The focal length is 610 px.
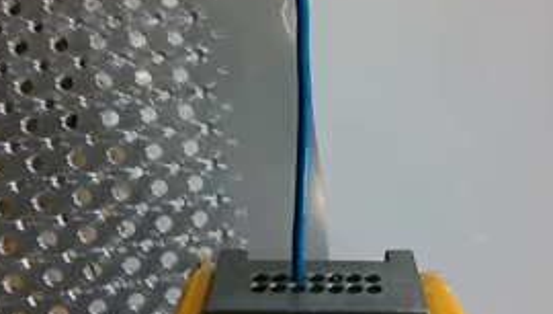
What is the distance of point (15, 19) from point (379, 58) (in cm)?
20.2

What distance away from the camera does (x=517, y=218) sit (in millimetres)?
389

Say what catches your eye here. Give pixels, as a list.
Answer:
- black connector [314, 306]
- blue cable [302, 120]

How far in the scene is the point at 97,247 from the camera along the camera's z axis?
0.34 m

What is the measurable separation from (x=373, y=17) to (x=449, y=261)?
0.515ft

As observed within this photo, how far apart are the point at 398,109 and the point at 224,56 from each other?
110 millimetres

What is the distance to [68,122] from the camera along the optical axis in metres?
0.34

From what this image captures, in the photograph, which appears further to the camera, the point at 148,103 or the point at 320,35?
the point at 320,35

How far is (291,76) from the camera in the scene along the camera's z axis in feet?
1.18

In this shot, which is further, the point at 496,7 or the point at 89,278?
the point at 496,7

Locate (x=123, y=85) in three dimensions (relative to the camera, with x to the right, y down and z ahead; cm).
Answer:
(-8.2, -3.8, 34.2)

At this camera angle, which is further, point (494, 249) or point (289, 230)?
point (494, 249)

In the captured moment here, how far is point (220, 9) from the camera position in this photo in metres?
0.35

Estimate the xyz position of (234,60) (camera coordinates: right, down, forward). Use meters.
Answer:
(-0.023, -0.054, 0.354)

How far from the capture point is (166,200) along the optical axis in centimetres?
34.4

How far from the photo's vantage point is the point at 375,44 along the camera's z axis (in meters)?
0.37

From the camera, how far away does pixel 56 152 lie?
33.5 cm

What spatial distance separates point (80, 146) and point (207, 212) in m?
0.08
